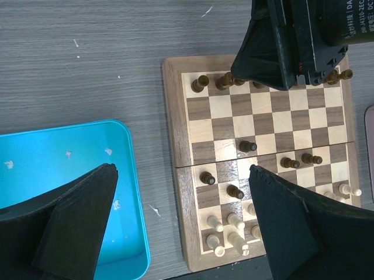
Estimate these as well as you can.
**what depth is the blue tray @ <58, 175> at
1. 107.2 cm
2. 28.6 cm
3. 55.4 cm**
2.

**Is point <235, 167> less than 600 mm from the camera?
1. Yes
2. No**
1.

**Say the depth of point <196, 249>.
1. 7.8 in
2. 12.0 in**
2.

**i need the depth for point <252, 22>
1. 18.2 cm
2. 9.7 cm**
1.

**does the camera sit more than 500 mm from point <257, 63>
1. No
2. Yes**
1.

